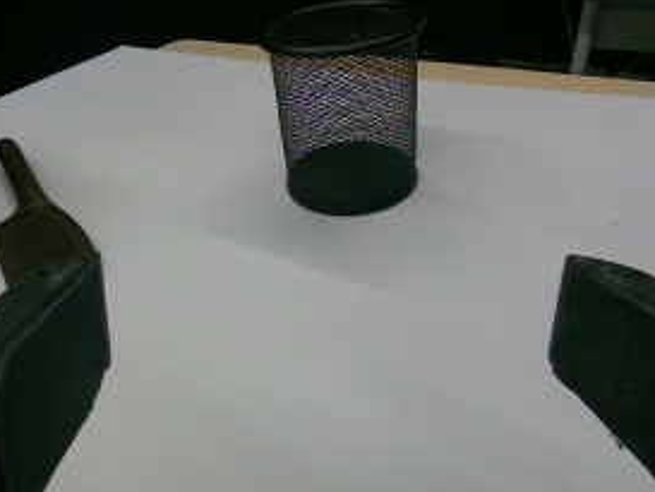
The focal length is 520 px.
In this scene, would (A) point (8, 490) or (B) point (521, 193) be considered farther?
(B) point (521, 193)

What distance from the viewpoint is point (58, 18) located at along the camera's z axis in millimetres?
1291

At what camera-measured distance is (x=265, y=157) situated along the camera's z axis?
1.231 feet

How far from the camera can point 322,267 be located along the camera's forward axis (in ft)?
0.894

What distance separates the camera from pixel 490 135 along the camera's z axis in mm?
370

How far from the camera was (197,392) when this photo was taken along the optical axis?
8.48 inches

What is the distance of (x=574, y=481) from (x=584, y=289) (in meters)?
0.120

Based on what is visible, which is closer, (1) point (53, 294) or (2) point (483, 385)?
(1) point (53, 294)

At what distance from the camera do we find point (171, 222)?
1.042 ft

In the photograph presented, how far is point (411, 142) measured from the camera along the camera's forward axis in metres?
0.303

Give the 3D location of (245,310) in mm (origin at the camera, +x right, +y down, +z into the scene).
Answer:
(-40, 31, 252)

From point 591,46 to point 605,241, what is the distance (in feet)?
4.812

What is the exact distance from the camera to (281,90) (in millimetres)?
279

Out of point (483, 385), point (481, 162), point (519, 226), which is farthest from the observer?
point (481, 162)

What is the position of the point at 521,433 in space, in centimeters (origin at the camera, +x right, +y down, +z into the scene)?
(6.9, 6.7, 19.3)

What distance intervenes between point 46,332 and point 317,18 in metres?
0.283

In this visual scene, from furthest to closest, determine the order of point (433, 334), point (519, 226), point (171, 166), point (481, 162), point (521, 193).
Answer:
point (171, 166) → point (481, 162) → point (521, 193) → point (519, 226) → point (433, 334)

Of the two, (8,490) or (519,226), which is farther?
(519,226)

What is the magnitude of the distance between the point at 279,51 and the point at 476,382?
178 millimetres

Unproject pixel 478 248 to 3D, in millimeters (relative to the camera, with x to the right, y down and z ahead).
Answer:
(77, 1, 276)

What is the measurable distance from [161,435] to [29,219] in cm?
19.5

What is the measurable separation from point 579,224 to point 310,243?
141 mm

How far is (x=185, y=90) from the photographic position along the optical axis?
498 millimetres
